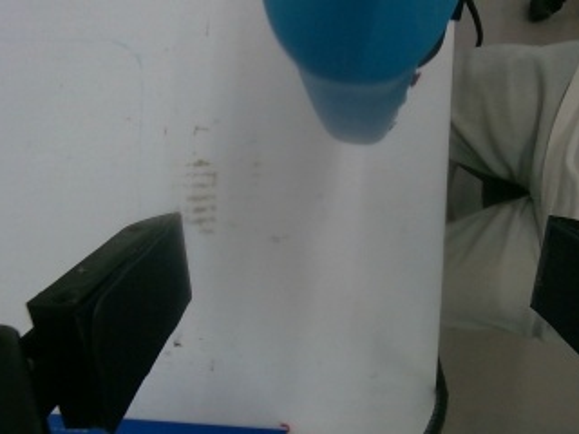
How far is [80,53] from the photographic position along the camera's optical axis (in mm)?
404

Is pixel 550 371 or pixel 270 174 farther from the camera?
pixel 550 371

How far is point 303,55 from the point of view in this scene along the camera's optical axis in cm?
10.2

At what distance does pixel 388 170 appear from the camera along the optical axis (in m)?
0.372

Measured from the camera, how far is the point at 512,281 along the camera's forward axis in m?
0.472

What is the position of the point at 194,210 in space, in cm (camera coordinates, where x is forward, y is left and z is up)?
(39.4, 9.2, 0.6)

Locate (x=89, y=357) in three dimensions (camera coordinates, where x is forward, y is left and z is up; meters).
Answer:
(0.066, 0.032, -0.023)

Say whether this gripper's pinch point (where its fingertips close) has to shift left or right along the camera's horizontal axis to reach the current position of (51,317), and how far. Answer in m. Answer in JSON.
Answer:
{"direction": "left", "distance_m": 0.056}

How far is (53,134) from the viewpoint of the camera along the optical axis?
41.0 cm

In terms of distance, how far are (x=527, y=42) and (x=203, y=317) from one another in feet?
3.500

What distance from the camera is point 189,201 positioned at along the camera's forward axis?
1.294ft

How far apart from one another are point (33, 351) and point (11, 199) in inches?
16.75

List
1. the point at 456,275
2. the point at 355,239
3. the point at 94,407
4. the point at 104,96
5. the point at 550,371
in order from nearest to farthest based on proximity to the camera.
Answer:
the point at 94,407
the point at 355,239
the point at 104,96
the point at 456,275
the point at 550,371

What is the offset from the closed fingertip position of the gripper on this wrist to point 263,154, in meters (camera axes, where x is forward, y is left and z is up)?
(0.273, 0.044, 0.068)

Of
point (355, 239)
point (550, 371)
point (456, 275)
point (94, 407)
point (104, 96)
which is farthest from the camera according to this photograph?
point (550, 371)

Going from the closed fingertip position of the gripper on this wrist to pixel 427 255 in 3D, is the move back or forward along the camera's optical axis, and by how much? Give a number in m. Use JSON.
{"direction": "forward", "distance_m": 0.257}

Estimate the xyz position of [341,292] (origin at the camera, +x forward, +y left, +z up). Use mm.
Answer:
(379, -51, -73)

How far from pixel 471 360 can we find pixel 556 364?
0.725 ft

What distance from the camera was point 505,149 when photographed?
49.6cm

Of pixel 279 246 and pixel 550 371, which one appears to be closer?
pixel 279 246

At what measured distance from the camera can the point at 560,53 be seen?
1.508 ft

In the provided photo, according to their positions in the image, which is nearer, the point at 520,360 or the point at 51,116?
the point at 51,116

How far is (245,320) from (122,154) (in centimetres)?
20.4

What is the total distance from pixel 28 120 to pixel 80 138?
0.186 ft

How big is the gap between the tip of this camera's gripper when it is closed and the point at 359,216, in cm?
26.8

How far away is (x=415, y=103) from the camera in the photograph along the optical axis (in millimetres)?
367

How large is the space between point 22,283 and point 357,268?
33.6cm
